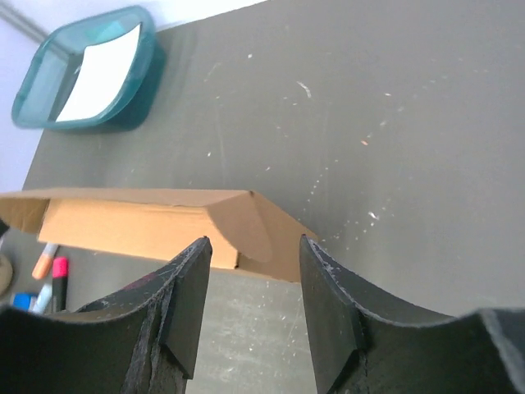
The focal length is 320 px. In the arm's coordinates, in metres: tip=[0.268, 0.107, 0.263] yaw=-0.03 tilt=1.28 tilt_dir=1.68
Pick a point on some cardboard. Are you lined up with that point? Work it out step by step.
Cardboard: pixel (150, 223)
Going straight down, the gripper lands at: (351, 293)
Error right in the picture: about -0.136 m
Error up in the picture: about 0.049 m
Picture right, in the arm's axes = (cos(yaw), sin(yaw)) = (cos(-0.03), sin(-0.03)) = (1.000, -0.030)
Picture up, in the arm's axes = (-sin(yaw), cos(yaw)) = (0.030, 1.000)
Move = error right * picture right + error up * picture up = -0.136 * (1.000, -0.030) + 0.049 * (0.030, 1.000) = (-0.135, 0.053) m
New position = tip + move = (0.268, 0.107) + (-0.135, 0.053) = (0.133, 0.160) m
Length of the move = sqrt((-0.135)^2 + 0.053^2) = 0.145 m
Lined up (within 0.02 m)? 0.145 >= 0.02, so no
